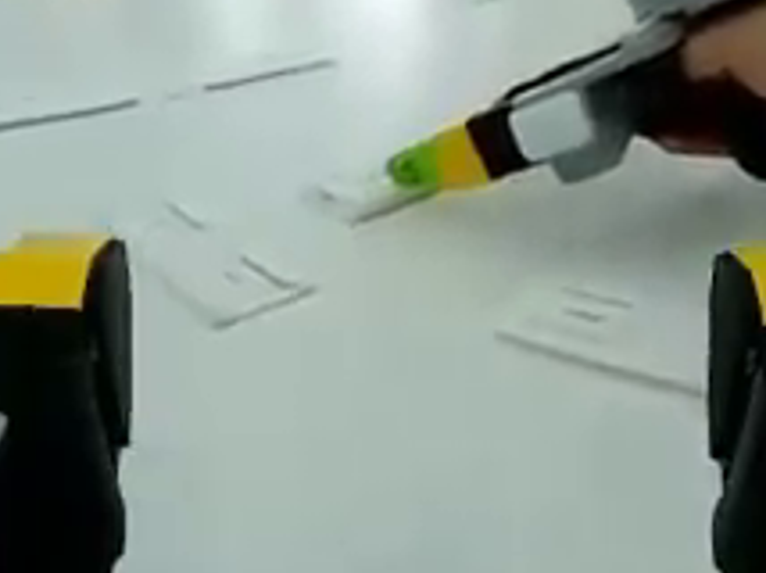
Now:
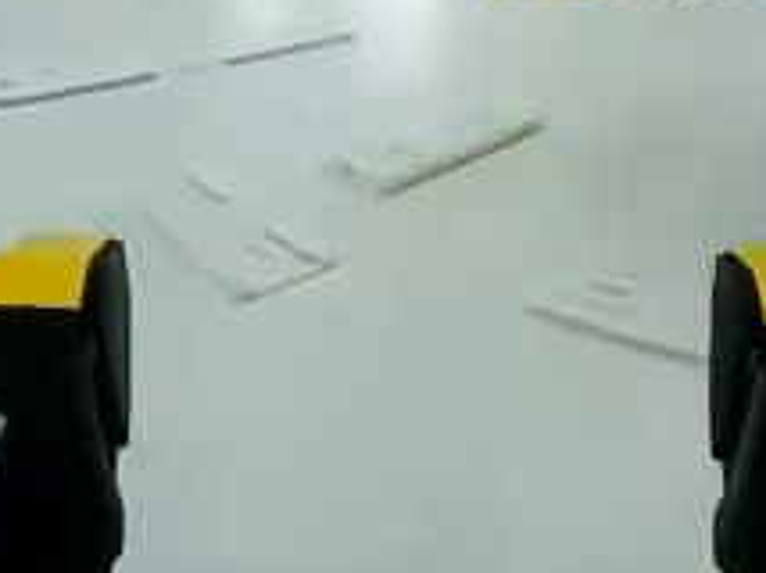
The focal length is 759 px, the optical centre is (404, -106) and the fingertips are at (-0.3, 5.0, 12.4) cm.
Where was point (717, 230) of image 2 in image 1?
[691, 257]
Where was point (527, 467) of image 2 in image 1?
[504, 488]
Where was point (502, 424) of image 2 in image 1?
[478, 447]
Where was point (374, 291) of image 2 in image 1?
[350, 317]
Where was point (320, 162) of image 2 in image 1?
[298, 189]
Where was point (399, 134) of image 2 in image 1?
[377, 160]
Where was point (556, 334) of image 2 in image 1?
[531, 360]
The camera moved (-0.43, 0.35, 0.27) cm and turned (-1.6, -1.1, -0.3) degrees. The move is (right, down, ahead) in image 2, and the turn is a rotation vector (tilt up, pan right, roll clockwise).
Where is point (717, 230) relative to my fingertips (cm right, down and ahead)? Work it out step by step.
Same point in image 1: (691, 257)
Lens distortion: too large to triangulate
Depth by eye ≈ 23.4 cm
Right of the camera ≈ 11.1 cm
Down from the camera ≈ 12.0 cm
From the fingertips = (right, down, depth) - fingertips = (11.1, 12.0, 23.4) - (-0.3, 5.0, 12.4) = (11.4, 7.0, 11.0) cm
If I closed now, would that point be between the fingertips? no
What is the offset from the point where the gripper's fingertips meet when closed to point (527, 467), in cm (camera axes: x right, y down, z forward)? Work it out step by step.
Same point in image 1: (504, 488)
Lens distortion: too large to triangulate
Depth by eye ≈ 13.2 cm
Right of the camera ≈ 2.8 cm
Down from the camera ≈ 12.8 cm
From the fingertips = (right, down, depth) - fingertips = (2.8, 12.8, 13.2) - (-0.3, 5.0, 12.4) = (3.1, 7.8, 0.8) cm
If I closed now, would that point be between the fingertips? no
